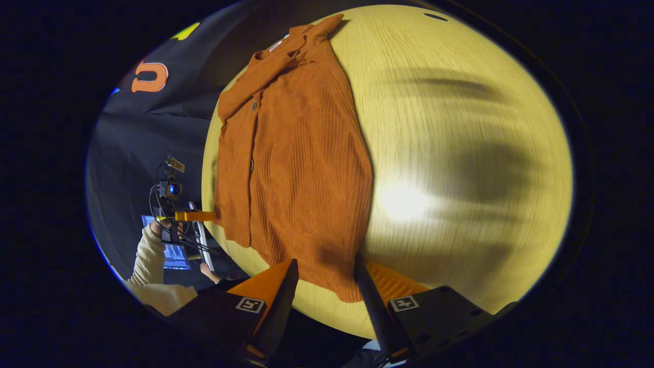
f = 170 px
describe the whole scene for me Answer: A fisheye view looks down on a light wood-grain tabletop with a ribbed rust-orange buttoned garment laid on it. Two black and orange gripper jaws with square markers reach in from the bottom. At the left, against dark fabric, there's a person's arm in a pale sleeve near some wired equipment.
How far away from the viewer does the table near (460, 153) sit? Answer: 0.091 m, roughly.
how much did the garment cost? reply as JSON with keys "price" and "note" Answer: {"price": null, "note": "can't tell from the photo, no price is visible"}
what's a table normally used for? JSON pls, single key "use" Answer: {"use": "holding things up at a convenient height for working, eating or setting items down"}
